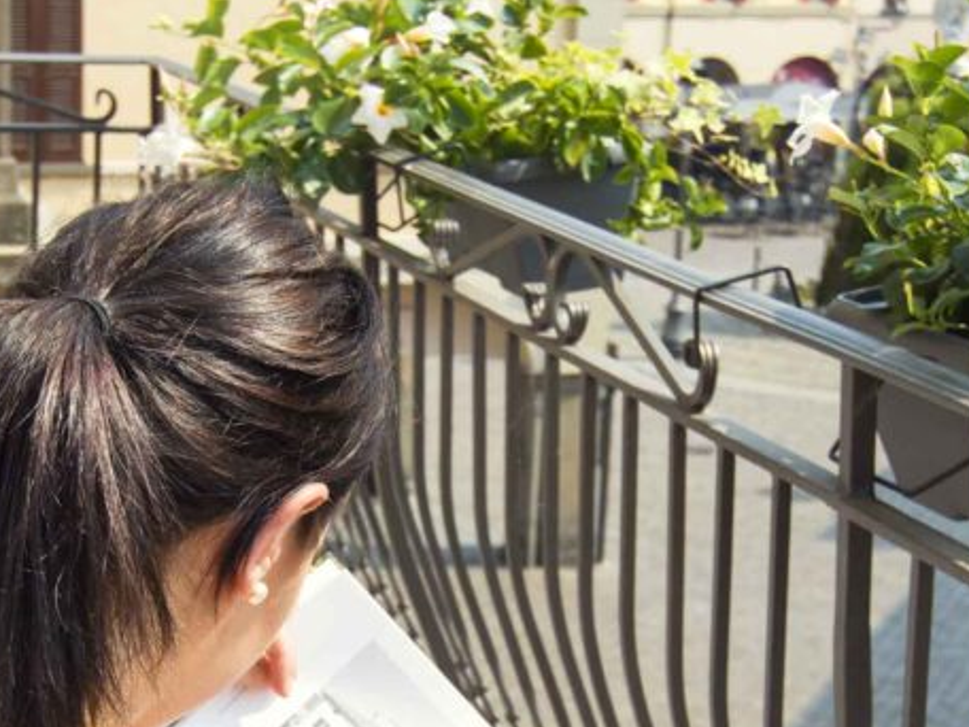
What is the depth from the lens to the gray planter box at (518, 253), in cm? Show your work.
Edge pixels: (429, 204), (622, 221)
True size across the line of sight: about 29.6 cm
Size in pixels = sqrt((622 - 429)^2 + (221 - 204)^2) = 194 px
Focal length: about 2340 px
Distance = focal length * true size / size in pixels = 2340 * 29.6 / 194 = 357.0 cm
